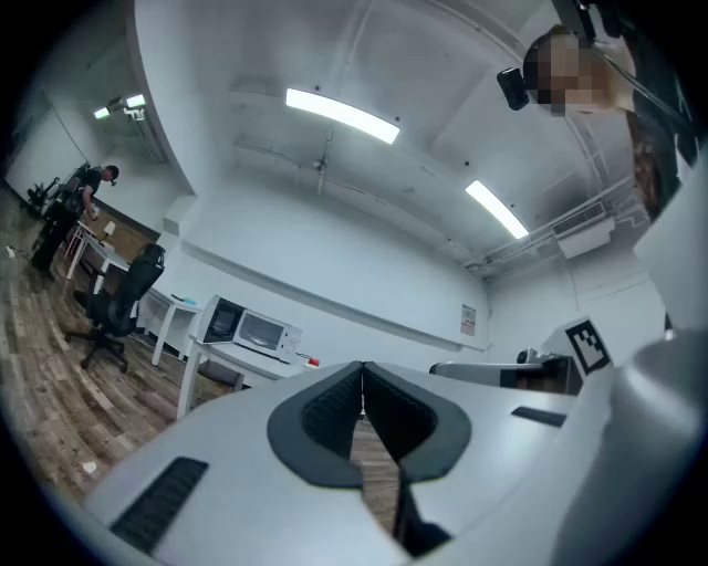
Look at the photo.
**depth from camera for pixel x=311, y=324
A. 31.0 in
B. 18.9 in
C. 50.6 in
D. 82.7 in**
D

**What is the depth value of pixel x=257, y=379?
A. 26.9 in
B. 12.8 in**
A

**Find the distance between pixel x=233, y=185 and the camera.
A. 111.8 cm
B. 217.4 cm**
B

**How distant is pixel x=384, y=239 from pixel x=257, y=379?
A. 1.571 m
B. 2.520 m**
B

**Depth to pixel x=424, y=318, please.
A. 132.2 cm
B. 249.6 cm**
B

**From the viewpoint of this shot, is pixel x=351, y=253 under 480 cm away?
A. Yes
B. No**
A

